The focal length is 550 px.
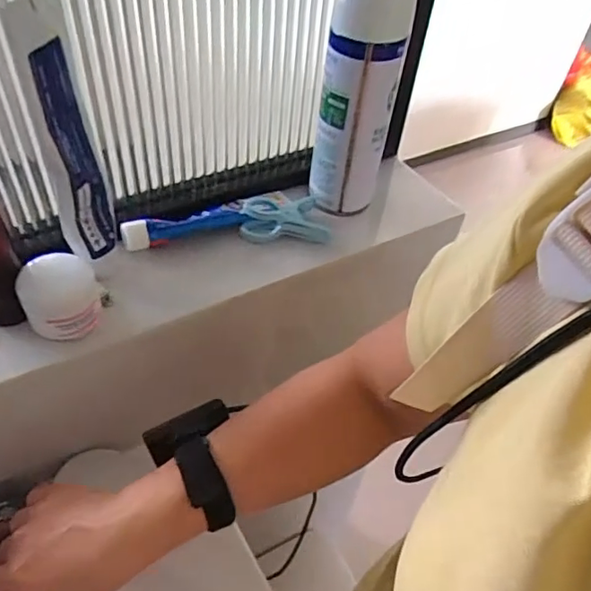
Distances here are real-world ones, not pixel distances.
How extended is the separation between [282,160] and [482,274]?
1.180ft

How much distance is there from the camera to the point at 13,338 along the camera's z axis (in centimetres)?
42.3

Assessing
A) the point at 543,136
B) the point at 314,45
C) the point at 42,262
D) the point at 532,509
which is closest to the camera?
the point at 532,509

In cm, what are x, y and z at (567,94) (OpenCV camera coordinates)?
(96.4, -70.8, 210.4)

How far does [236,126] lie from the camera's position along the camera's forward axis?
78.9 cm

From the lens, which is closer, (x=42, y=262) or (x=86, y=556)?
(x=86, y=556)

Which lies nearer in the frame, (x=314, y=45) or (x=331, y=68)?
(x=331, y=68)

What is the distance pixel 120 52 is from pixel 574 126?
6.640 feet

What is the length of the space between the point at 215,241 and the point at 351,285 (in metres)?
0.138

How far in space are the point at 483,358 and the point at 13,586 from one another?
34.2 centimetres

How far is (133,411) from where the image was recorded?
501 millimetres

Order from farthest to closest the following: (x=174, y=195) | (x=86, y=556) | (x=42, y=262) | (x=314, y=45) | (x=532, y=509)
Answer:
(x=314, y=45) > (x=174, y=195) > (x=42, y=262) > (x=86, y=556) > (x=532, y=509)

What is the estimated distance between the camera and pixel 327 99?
491 mm

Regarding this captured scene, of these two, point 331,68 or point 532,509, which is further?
point 331,68

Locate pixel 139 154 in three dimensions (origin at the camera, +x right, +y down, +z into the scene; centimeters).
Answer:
(-15.0, -13.3, 53.5)

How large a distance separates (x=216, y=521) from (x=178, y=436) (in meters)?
0.069

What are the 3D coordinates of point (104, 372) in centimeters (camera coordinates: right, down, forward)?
(-16.0, 6.5, 45.0)

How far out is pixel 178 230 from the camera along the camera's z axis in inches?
19.87

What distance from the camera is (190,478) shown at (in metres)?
0.367

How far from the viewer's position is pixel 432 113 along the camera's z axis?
1.957 meters

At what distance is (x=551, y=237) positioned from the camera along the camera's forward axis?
218mm

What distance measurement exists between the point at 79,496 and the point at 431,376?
0.277 m

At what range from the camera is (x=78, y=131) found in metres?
0.402
